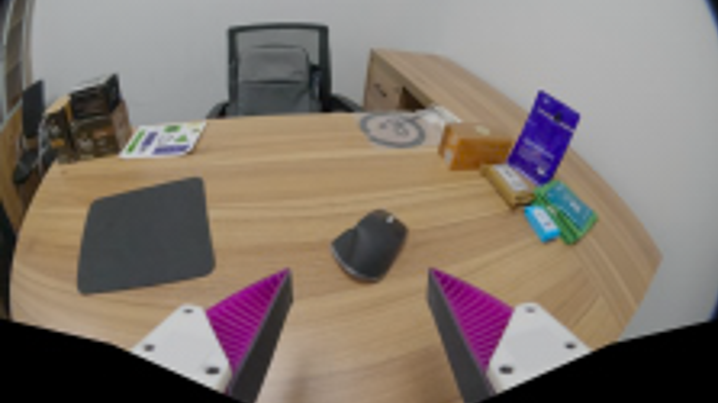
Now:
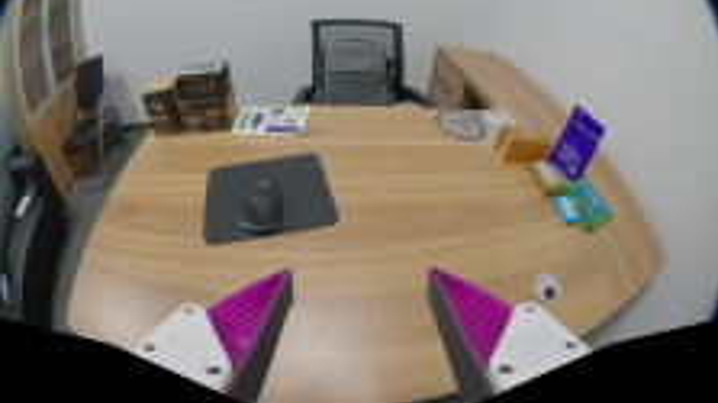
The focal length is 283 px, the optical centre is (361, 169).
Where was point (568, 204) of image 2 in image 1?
[543, 215]
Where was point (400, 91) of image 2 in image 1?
[328, 101]
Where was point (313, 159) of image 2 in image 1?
[197, 185]
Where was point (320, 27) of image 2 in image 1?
[236, 34]
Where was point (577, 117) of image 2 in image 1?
[543, 105]
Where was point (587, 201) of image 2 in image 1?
[566, 207]
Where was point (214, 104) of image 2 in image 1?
[101, 124]
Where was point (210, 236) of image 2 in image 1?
[83, 284]
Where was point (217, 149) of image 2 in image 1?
[103, 177]
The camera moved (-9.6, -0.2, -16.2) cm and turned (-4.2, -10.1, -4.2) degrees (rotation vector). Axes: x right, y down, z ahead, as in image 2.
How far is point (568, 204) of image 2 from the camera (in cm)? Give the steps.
Same point in image 1: (543, 215)
Lens distortion: too large to triangulate
Depth ≈ 54.8 cm
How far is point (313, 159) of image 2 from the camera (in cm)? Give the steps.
Same point in image 1: (197, 185)
Lens distortion: too large to triangulate
Depth ≈ 62.7 cm
